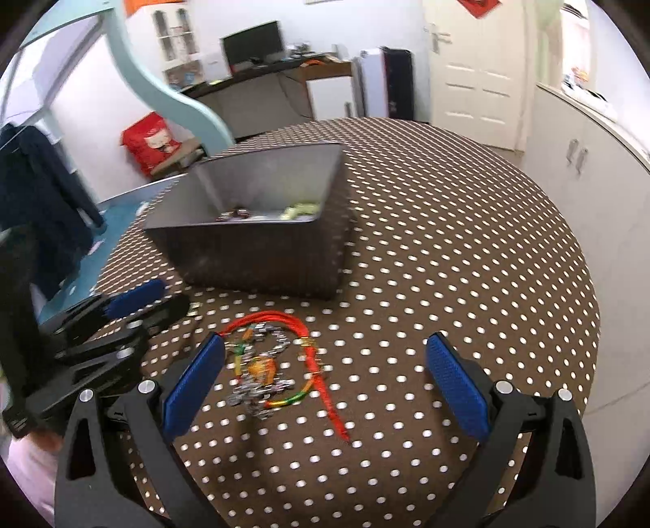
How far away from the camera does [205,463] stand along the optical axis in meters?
0.104

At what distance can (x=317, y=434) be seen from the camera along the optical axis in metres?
0.113

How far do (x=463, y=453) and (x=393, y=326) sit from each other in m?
0.091

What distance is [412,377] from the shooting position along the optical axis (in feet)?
0.411

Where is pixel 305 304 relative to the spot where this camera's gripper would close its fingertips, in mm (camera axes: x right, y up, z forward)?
(-14, 10, 41)

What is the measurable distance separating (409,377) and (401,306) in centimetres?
4.8

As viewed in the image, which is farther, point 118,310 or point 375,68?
point 375,68

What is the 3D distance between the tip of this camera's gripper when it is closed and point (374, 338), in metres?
0.034

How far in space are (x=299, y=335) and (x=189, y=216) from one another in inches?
6.05

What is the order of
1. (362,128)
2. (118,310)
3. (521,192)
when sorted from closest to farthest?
(118,310), (521,192), (362,128)

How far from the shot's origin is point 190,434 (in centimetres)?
11.7

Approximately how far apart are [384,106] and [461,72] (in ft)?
2.579

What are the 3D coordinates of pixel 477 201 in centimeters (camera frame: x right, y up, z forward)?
(15.0, 6.2, 20.7)

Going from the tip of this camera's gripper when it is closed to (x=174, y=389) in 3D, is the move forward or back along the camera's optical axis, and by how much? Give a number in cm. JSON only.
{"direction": "back", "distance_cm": 6.4}

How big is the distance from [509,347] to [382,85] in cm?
167.9

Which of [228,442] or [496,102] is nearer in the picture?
[228,442]

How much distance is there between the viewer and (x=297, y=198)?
0.730ft

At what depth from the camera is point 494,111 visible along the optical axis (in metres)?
1.415

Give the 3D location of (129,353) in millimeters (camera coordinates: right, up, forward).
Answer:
(-102, -47, 95)

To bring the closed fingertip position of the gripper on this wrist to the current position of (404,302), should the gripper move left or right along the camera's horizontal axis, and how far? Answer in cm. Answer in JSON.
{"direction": "right", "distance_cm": 5.2}

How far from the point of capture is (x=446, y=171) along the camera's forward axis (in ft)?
0.809

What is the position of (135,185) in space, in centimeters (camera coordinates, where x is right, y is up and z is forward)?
(-137.8, 58.4, 138.3)

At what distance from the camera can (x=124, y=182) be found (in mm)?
1273

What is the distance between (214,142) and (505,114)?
2.165m

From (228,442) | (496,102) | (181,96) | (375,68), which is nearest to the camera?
(228,442)

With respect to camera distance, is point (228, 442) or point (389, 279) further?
point (389, 279)

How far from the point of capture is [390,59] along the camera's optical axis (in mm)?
1110
